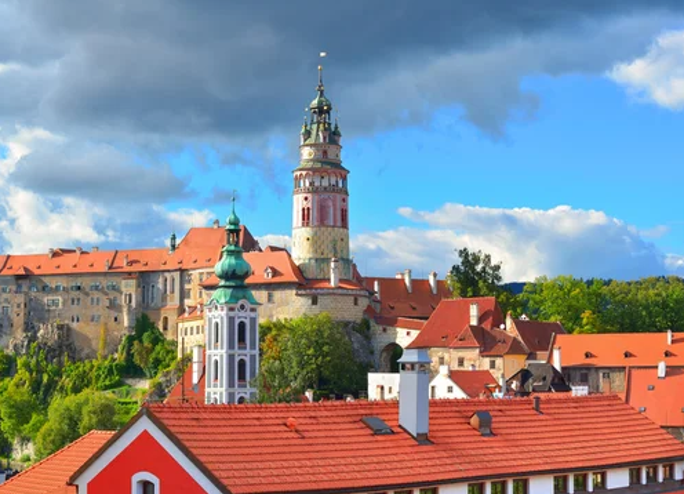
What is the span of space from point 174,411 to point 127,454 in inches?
64.4

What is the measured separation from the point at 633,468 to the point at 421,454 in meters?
8.23

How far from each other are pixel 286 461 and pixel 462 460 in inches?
220

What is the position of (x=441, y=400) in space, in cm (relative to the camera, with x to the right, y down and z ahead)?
(263, 405, 3537)

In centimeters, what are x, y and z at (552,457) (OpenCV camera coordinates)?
(535, 536, 3416)

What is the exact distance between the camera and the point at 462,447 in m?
32.7

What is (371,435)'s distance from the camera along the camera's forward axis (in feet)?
102

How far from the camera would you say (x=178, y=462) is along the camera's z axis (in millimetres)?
27468

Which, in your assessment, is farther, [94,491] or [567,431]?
[567,431]

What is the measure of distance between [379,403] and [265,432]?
16.4 feet

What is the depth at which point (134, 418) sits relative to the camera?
28.3 m

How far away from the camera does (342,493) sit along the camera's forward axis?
2839 cm

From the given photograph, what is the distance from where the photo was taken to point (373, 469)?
2965cm

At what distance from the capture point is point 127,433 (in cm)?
2892

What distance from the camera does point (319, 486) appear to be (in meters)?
27.9

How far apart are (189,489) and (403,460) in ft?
18.4

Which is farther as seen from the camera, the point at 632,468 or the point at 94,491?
the point at 632,468

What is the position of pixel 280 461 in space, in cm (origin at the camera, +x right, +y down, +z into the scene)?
(-128, 448, 2809)

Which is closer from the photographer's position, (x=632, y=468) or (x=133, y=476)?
(x=133, y=476)

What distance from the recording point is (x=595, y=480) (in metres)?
35.4

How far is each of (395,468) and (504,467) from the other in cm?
374
